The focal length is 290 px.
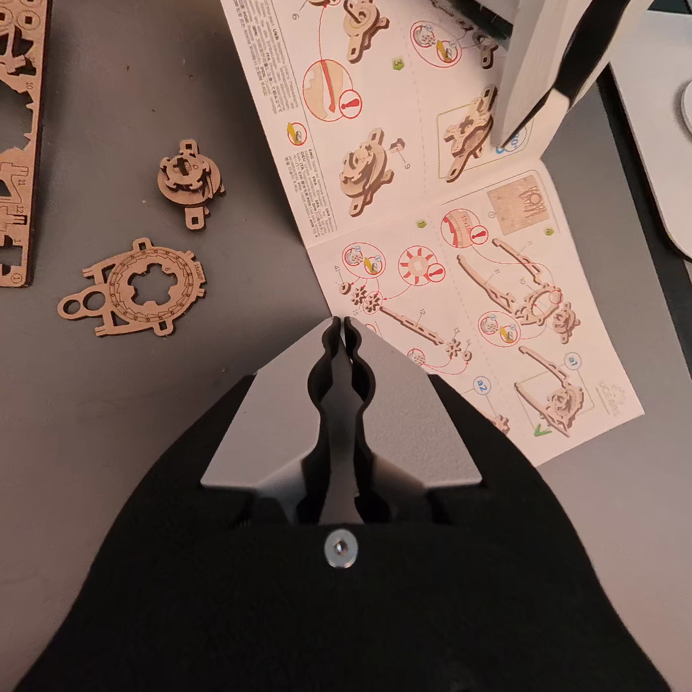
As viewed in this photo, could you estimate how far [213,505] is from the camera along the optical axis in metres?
0.060

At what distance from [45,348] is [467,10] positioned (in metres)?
0.247

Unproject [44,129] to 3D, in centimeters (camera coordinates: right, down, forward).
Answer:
(-16.7, -12.0, 16.1)

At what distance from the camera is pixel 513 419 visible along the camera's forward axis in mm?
155

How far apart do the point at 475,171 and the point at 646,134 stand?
158 millimetres

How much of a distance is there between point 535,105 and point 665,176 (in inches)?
6.17

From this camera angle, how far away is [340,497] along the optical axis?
0.138 m

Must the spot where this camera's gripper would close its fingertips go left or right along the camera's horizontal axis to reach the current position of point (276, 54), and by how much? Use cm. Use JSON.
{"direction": "left", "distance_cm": 2.7}

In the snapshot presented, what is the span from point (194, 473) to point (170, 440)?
0.084 m

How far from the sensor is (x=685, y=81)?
22.4cm

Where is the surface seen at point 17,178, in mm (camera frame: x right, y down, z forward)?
(-159, -81, 140)

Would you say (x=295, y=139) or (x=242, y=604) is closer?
(x=242, y=604)

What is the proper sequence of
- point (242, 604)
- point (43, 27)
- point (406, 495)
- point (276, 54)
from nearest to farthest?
point (242, 604) → point (406, 495) → point (276, 54) → point (43, 27)

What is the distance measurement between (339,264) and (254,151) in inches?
3.45

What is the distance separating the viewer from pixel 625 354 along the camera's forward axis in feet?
0.561

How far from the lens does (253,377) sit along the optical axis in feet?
0.313

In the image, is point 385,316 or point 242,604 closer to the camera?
point 242,604

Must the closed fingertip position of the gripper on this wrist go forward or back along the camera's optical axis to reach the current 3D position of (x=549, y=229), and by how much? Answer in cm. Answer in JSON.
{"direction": "forward", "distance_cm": 2.3}

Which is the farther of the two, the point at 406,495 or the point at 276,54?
the point at 276,54

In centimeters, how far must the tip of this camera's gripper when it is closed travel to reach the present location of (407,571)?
11.8

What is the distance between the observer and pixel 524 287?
0.558ft

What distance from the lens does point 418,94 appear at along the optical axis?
133 millimetres

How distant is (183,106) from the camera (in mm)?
175

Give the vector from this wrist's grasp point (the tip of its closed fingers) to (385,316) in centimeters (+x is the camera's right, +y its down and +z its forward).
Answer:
(2.3, -0.3, 0.6)

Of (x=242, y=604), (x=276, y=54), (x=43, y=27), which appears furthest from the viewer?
(x=43, y=27)

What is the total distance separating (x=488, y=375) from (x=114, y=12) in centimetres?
32.0

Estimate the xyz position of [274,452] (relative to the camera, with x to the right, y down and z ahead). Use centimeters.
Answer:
(-1.7, 2.6, 7.1)
